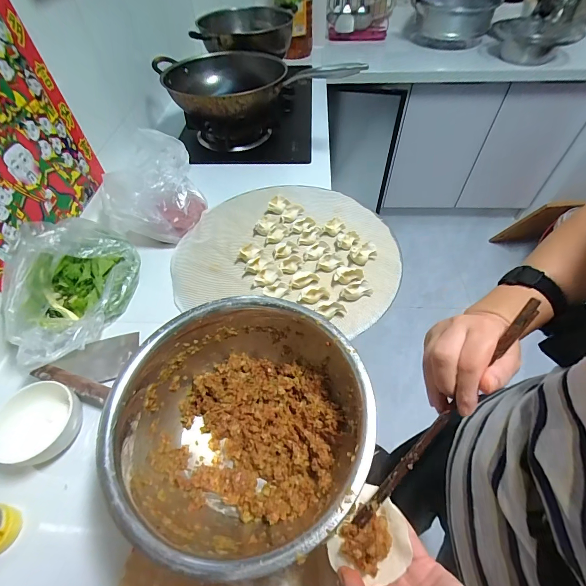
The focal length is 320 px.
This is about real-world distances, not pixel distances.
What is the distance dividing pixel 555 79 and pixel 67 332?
192.5cm

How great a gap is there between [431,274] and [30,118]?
1827 mm

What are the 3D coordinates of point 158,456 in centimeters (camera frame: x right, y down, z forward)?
(-16.9, 20.6, 40.3)

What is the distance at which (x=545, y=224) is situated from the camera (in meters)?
1.567

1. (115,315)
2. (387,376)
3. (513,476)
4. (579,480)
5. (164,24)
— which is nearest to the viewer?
(579,480)

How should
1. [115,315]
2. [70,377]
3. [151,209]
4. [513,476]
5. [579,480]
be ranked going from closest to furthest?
[579,480], [513,476], [70,377], [115,315], [151,209]

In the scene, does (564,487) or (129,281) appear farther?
(129,281)

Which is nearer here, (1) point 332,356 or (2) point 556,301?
(2) point 556,301

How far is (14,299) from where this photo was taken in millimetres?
475

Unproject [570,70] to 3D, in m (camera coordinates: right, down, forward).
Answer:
(1.135, -0.913, 1.311)

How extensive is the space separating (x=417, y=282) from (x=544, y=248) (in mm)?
1517

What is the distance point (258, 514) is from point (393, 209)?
1.944 metres

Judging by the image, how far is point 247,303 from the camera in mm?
443

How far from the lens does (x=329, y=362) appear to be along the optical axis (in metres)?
0.432

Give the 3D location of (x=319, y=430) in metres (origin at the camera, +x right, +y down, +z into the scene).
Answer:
(0.035, 0.182, 0.424)

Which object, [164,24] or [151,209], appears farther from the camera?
[164,24]

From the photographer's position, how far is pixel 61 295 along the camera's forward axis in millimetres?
565

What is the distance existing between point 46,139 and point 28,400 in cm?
49.3

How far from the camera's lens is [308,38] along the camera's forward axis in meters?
1.599

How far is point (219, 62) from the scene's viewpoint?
3.354ft

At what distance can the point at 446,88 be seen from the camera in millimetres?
1453

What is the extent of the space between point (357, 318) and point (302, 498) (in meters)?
0.292

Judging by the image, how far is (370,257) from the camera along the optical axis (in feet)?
2.117
